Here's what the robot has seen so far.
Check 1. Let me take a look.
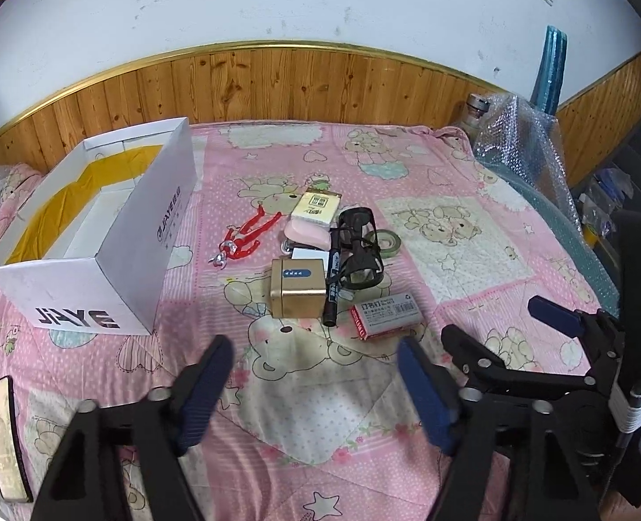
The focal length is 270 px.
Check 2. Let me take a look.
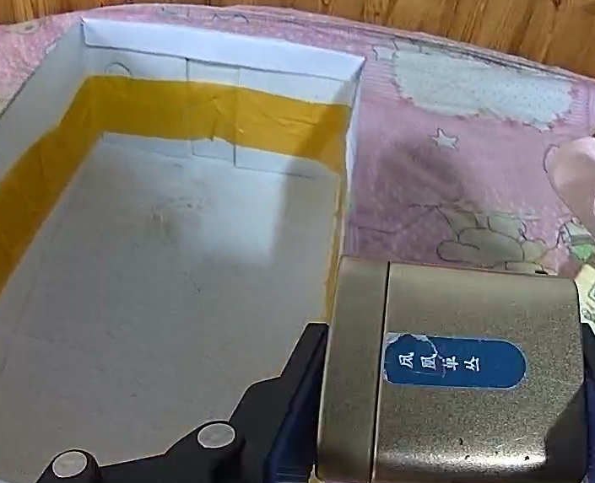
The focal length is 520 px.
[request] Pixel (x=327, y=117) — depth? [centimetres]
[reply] 38.4 cm
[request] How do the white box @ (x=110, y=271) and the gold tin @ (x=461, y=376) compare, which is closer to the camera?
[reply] the gold tin
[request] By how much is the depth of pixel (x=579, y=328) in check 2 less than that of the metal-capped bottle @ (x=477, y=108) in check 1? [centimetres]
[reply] 47.6 cm
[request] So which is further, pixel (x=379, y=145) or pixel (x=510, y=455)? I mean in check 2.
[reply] pixel (x=379, y=145)
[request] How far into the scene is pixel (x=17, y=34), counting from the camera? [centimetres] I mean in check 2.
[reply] 51.2 cm
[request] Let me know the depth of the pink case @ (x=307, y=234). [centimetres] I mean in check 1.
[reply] 32.2 cm
